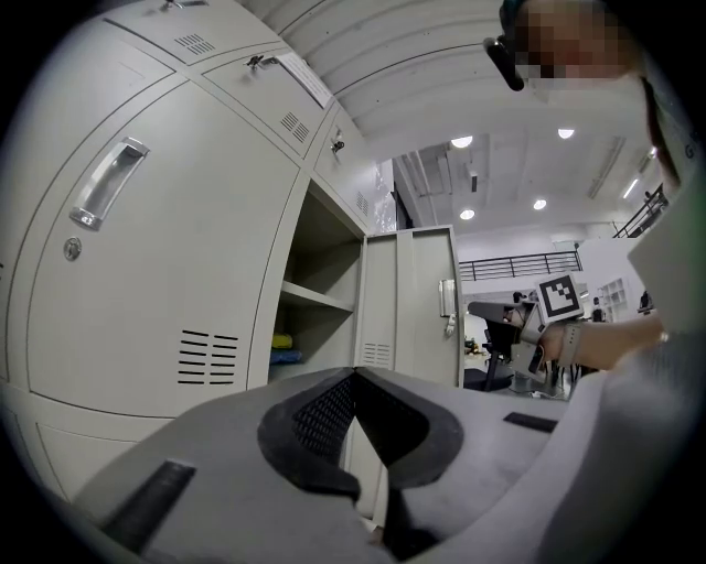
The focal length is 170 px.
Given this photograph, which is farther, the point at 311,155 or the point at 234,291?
the point at 311,155

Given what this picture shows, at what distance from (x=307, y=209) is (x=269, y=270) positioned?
0.246 meters

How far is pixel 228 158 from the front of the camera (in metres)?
0.169

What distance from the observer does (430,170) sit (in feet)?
12.824

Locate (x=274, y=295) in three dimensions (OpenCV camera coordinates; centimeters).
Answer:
(-11.7, 1.9, 23.2)

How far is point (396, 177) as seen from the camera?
3.713 metres

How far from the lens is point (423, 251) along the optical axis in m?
0.433

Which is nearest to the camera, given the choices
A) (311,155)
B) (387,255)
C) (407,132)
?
(311,155)

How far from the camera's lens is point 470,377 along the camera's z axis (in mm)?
963

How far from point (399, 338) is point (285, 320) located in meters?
0.493

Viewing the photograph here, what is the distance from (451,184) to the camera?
161.98 inches

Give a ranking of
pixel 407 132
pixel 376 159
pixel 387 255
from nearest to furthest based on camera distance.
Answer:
pixel 387 255
pixel 407 132
pixel 376 159

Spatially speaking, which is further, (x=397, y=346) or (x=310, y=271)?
(x=310, y=271)

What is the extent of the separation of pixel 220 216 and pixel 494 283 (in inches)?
281.66

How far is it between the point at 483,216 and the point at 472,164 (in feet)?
7.148

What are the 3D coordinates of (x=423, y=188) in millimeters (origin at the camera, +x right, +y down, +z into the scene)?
(2027, -2769, 4298)

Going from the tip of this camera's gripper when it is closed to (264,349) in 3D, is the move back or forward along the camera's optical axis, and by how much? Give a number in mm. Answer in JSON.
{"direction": "forward", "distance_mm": 98}

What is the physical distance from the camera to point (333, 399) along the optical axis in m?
0.080

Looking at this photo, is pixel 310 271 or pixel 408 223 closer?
pixel 310 271

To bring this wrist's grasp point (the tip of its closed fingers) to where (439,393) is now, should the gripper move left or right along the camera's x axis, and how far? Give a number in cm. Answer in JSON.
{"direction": "right", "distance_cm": 3.3}

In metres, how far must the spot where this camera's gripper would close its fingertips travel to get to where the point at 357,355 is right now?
0.328

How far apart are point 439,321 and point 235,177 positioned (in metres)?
0.474

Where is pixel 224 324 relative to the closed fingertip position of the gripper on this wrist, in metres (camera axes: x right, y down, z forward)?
(-0.163, -0.004, 0.058)

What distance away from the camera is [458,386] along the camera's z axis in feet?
0.964

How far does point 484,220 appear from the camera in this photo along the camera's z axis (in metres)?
4.936

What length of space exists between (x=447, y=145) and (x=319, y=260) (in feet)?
16.213

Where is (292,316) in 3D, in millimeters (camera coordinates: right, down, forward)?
(-246, 136, 644)
